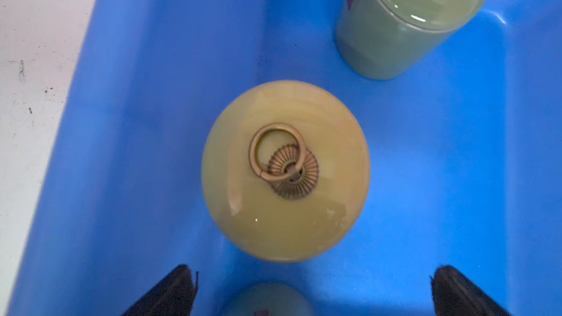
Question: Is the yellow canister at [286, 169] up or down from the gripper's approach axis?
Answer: up

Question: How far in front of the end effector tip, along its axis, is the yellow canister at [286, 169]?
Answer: about 28 millimetres

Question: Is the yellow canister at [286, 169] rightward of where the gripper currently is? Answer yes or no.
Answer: no

